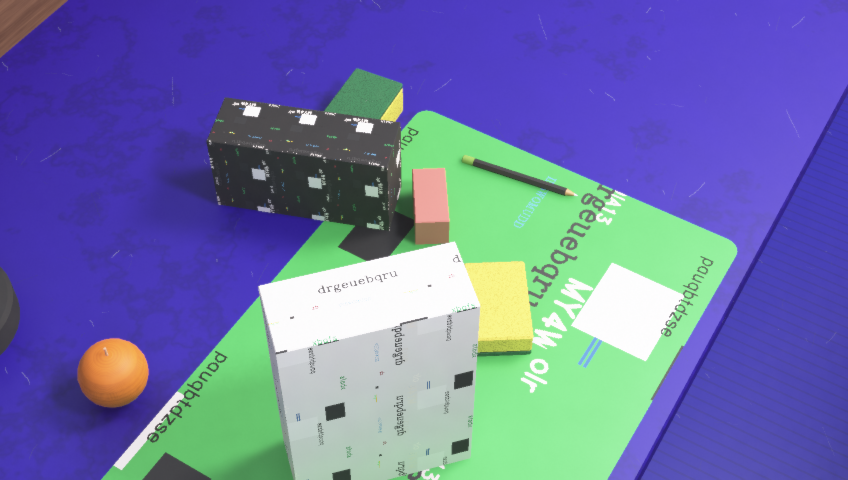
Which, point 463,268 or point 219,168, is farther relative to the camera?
point 219,168

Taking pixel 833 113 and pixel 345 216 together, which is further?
pixel 833 113

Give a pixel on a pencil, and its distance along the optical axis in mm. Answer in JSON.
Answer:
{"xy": [517, 176], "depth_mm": 1290}

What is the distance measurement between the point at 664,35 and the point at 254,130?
1.688 ft

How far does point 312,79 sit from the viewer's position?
139.3 cm

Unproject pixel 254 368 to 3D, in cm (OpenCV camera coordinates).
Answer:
(-15.6, 11.8, 114.9)

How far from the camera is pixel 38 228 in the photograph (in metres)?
1.255

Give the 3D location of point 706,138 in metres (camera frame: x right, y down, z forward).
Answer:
(0.302, -0.109, 1.337)

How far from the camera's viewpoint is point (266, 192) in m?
1.244

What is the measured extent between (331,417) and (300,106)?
488mm

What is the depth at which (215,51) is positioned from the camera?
1.421 meters

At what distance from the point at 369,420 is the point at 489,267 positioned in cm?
25.0

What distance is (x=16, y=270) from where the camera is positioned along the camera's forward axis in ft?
4.008

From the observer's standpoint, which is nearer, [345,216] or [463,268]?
[463,268]

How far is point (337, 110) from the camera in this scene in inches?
51.38

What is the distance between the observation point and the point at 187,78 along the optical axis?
1.393m

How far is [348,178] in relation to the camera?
3.946 ft

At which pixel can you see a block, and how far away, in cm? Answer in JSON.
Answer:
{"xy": [430, 206], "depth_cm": 122.7}

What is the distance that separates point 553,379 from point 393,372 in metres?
0.240
